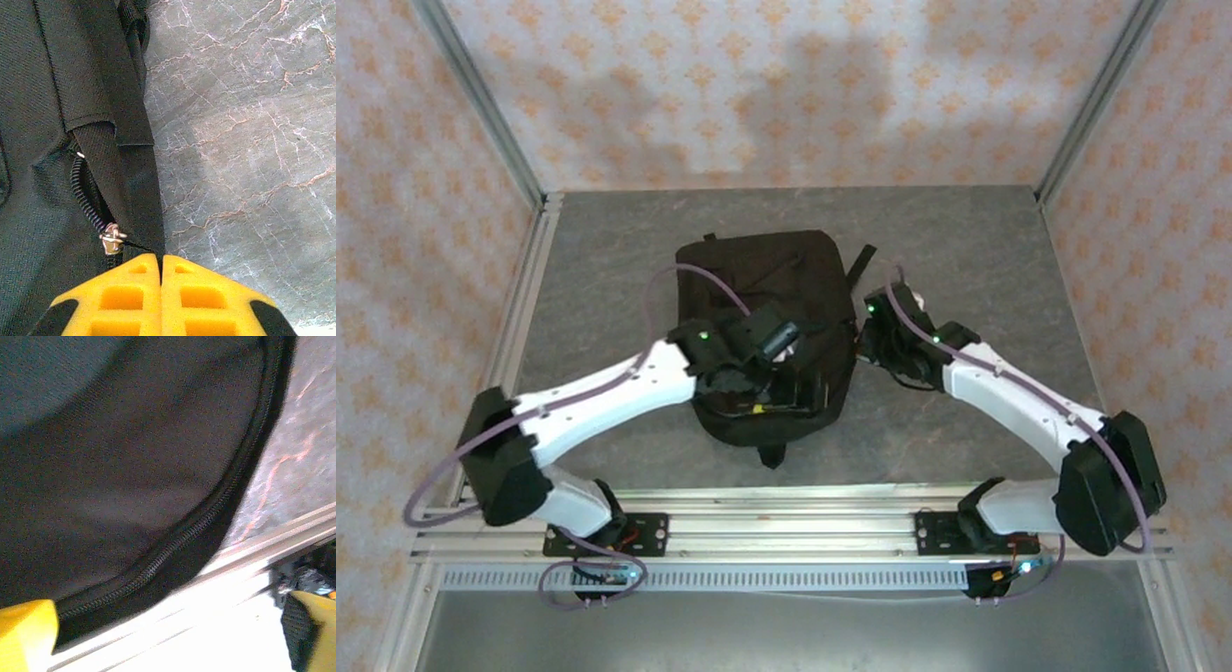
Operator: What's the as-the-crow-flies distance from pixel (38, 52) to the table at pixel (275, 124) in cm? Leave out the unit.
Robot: 14.9
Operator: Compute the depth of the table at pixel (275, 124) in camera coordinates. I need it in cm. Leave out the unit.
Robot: 19.0
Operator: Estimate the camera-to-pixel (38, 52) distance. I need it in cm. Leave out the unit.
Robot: 12.5
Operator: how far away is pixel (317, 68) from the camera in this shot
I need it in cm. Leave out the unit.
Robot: 18.3
